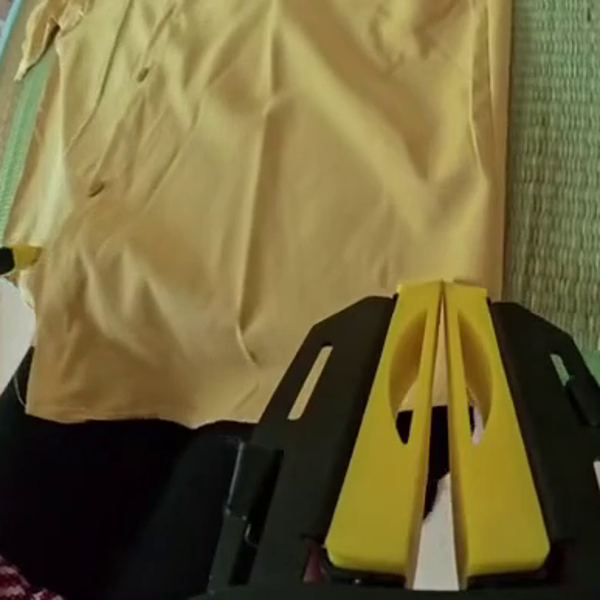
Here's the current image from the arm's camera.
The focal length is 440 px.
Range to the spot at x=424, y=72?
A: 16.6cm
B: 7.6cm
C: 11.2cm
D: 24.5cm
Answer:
D
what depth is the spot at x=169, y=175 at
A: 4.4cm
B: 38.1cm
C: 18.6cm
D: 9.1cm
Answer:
B
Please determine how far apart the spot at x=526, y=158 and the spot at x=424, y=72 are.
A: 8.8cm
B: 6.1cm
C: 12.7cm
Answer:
A
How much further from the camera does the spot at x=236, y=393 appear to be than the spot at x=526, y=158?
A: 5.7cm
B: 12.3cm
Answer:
B
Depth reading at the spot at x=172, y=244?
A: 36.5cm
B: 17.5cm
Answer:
A
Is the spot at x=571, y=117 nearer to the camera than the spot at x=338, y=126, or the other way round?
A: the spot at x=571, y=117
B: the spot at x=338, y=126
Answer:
A
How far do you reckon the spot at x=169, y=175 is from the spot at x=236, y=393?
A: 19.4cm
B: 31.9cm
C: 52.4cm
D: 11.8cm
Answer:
A
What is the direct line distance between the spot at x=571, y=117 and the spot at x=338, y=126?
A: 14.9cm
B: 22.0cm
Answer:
A
